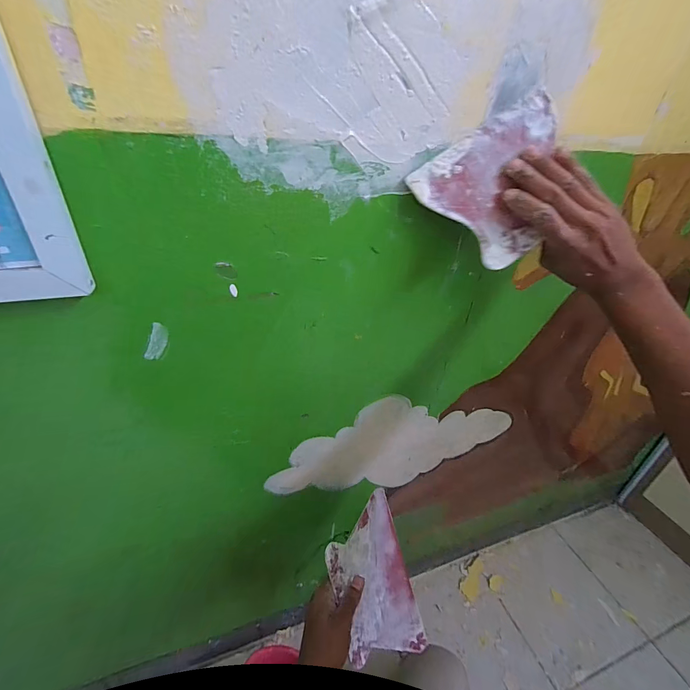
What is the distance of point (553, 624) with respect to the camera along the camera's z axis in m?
0.872

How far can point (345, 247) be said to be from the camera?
37.3 cm

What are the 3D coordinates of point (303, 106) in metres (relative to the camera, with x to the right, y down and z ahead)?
(-0.036, -0.205, 0.293)

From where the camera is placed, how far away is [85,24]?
228 millimetres

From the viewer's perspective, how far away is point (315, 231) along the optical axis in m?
0.354

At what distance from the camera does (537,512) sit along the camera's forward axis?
1.013 m

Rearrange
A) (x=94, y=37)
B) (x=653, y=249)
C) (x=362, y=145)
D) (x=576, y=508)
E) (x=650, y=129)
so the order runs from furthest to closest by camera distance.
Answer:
(x=576, y=508) → (x=653, y=249) → (x=650, y=129) → (x=362, y=145) → (x=94, y=37)

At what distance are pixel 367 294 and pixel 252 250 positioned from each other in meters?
0.143

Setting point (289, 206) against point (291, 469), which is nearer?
point (289, 206)

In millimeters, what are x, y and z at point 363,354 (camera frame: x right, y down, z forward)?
(25, 12, 462)

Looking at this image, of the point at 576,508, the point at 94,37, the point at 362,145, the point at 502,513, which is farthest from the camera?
the point at 576,508

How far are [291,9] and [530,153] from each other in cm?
25.3

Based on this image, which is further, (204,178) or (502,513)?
(502,513)

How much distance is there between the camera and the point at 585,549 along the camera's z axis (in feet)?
3.396

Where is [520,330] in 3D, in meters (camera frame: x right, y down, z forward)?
(0.282, -0.023, 0.553)

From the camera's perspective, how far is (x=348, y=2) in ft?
0.876

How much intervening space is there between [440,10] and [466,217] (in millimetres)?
173

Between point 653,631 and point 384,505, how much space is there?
0.905 meters

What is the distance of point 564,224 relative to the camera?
0.328 m

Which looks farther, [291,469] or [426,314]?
[291,469]

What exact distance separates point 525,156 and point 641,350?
0.733 ft

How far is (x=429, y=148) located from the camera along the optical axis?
1.145 feet

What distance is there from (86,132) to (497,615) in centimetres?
121.6
